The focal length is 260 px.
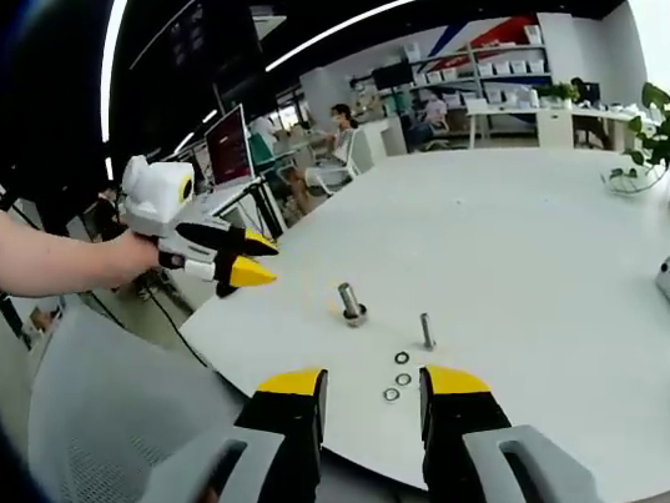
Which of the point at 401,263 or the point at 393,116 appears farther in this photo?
the point at 393,116

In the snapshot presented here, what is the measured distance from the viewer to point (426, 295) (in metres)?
0.382

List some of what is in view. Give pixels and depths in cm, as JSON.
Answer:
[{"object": "based stud", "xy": [351, 305], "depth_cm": 36.5}, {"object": "washers", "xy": [402, 358], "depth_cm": 30.1}, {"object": "bare stud", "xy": [428, 330], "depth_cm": 28.1}]

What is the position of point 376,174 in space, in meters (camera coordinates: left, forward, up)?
(-0.169, 1.063, 0.325)

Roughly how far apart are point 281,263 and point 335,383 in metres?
0.389

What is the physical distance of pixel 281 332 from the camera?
42.2 cm

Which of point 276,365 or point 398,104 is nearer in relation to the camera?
point 276,365

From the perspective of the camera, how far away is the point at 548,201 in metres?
0.466

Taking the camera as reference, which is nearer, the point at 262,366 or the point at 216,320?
the point at 262,366

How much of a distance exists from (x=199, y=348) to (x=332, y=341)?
0.946 feet

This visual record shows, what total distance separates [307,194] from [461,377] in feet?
9.023

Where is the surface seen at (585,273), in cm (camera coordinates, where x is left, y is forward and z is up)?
(-38.4, 26.8, -3.5)

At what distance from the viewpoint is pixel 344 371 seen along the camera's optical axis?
1.035 ft

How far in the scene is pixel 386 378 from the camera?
284 millimetres

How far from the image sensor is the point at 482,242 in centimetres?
43.6

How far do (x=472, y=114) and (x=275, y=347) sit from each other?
3055 millimetres

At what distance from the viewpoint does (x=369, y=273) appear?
48.0 cm

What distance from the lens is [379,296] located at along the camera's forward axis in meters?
0.419
